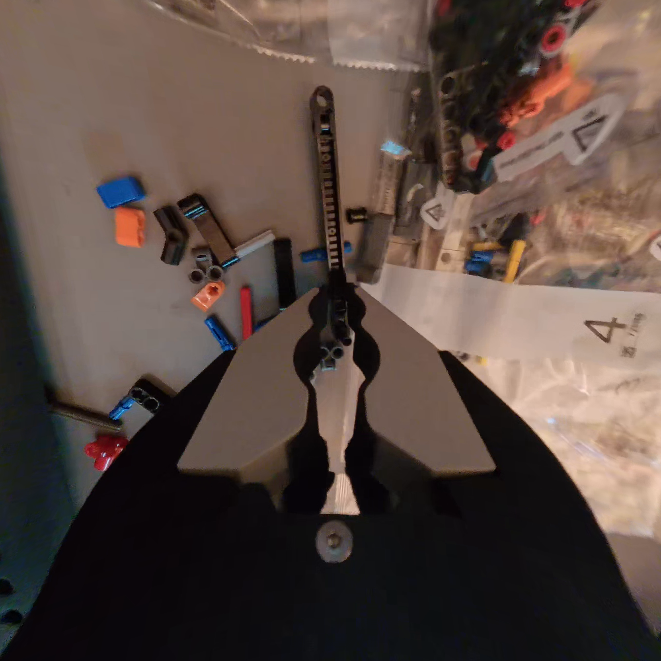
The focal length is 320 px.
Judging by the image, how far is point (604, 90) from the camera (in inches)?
4.91

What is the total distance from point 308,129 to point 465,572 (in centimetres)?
15.1

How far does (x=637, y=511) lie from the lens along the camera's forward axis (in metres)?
0.20

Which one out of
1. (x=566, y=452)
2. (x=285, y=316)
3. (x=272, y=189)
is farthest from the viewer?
(x=566, y=452)

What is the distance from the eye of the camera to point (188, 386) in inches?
3.28

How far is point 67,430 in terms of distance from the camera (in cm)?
16.7

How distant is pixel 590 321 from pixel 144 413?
0.762 feet

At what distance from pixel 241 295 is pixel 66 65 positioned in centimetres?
10.3

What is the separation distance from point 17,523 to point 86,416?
0.05 metres

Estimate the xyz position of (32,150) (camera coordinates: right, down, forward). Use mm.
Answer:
(-114, -70, 123)

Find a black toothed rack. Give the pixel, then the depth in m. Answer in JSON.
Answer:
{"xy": [328, 186], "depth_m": 0.135}

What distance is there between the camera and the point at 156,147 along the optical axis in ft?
0.42

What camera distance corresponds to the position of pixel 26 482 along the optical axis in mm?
152

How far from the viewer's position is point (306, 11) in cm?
11.7

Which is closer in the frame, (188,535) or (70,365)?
(188,535)

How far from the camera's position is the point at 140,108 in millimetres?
123

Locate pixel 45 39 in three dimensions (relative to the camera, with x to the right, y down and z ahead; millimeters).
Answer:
(-101, -104, 112)

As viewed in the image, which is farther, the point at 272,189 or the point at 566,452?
the point at 566,452
